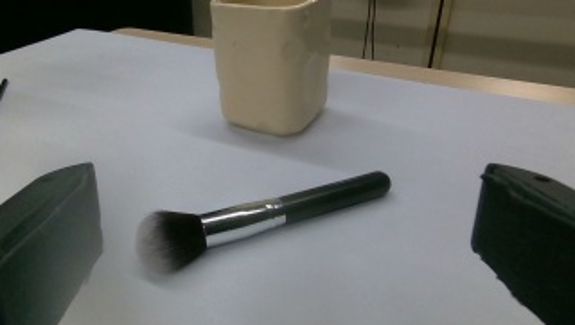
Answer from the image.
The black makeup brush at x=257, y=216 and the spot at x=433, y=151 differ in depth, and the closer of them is the black makeup brush at x=257, y=216.
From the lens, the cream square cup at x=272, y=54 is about 11.4 in away.
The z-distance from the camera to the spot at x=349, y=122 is 14.1 in.
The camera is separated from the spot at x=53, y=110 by 15.3 in.
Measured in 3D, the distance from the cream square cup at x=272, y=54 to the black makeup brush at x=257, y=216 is 5.0 in.
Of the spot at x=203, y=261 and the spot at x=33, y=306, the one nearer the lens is the spot at x=33, y=306.
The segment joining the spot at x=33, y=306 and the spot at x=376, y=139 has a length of 11.8 in.
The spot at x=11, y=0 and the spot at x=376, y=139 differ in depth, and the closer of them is the spot at x=376, y=139.
